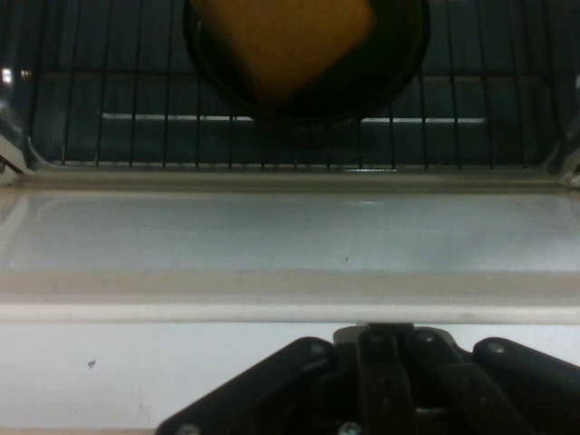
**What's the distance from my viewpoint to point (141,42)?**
0.411 m

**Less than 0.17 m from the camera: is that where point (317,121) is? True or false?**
false

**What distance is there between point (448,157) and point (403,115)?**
0.045 m

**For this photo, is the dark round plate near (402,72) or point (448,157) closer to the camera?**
the dark round plate near (402,72)

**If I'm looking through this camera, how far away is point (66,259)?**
0.401 m

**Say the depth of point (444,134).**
0.403 m

